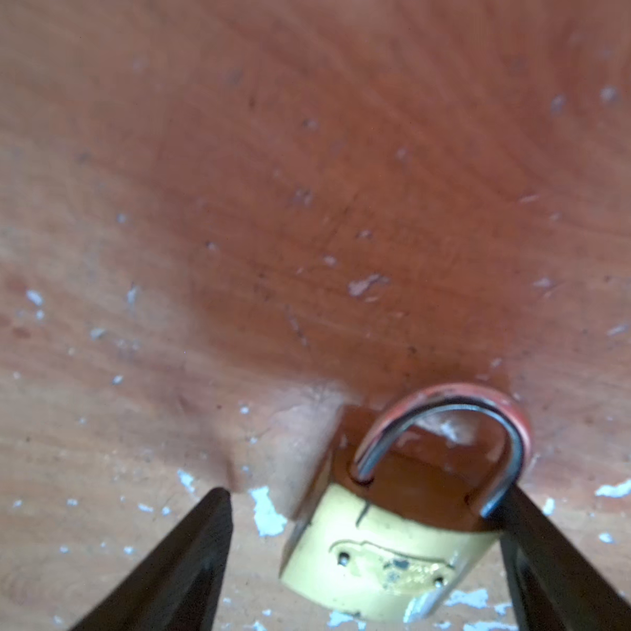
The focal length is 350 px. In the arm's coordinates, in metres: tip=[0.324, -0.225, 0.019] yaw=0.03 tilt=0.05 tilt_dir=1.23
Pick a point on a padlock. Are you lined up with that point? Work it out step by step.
Padlock: pixel (395, 529)
Spot straight below the gripper: (357, 508)
Offset right in the image ~ 0.009 m
Offset up in the image ~ 0.007 m (measured in the arm's xy plane; from this camera angle, the point appears below the landing spot)
Image right, in the arm's axes = (cos(yaw), sin(yaw)) = (cos(0.03), sin(0.03)) = (1.000, 0.030)
Image up, in the arm's axes = (-sin(yaw), cos(yaw)) = (-0.030, 1.000)
Move = offset right * image right + offset up * image up = 0.009 * (1.000, 0.030) + 0.007 * (-0.030, 1.000) = (0.009, 0.007) m
Target = tip + move = (0.324, -0.225) + (0.009, 0.007) = (0.333, -0.218) m
Length of the move = sqrt(0.009**2 + 0.007**2) = 0.011 m
Lined up (within 0.02 m)? 0.011 < 0.02, so yes
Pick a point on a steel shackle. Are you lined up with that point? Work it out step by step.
Steel shackle: pixel (444, 397)
Spot straight below the gripper: (357, 508)
Offset right in the image ~ 0.021 m
Offset up in the image ~ 0.032 m
Image right, in the arm's axes = (cos(yaw), sin(yaw)) = (cos(0.03), sin(0.03)) = (1.000, 0.030)
Image up, in the arm's axes = (-sin(yaw), cos(yaw)) = (-0.030, 1.000)
Move = offset right * image right + offset up * image up = 0.021 * (1.000, 0.030) + 0.032 * (-0.030, 1.000) = (0.020, 0.033) m
Target = tip + move = (0.324, -0.225) + (0.020, 0.033) = (0.344, -0.192) m
Length of the move = sqrt(0.020**2 + 0.033**2) = 0.039 m
Lined up (within 0.02 m)? 0.039 >= 0.02, so no
